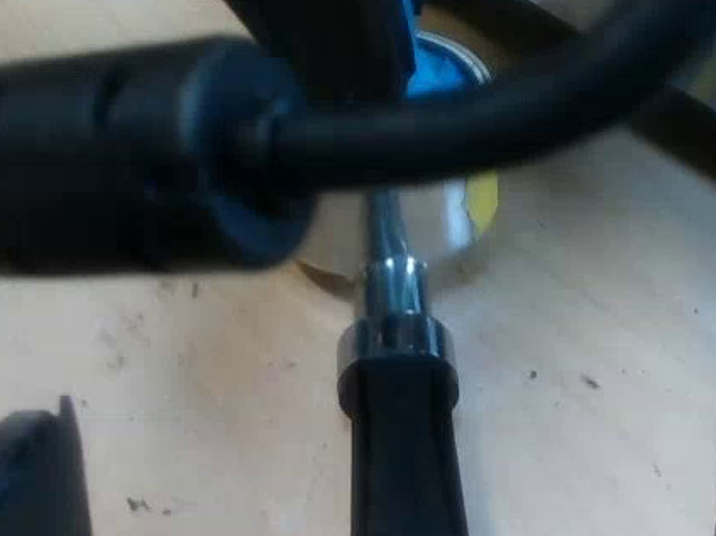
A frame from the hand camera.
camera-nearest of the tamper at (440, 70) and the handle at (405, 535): the handle
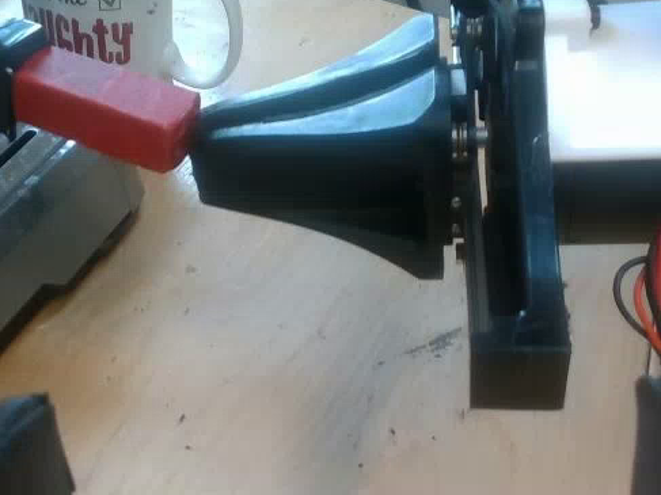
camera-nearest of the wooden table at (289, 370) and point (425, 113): point (425, 113)
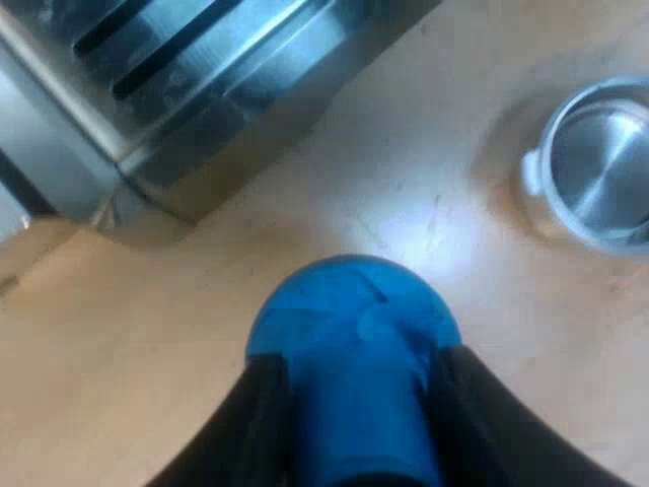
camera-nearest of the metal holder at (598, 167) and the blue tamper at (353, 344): the blue tamper
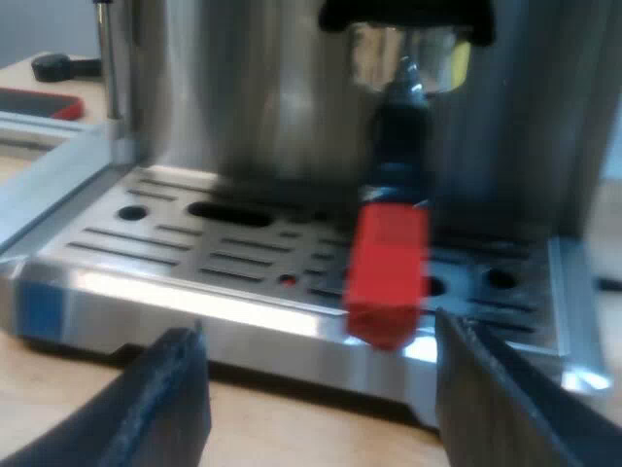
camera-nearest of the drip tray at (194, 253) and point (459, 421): point (459, 421)
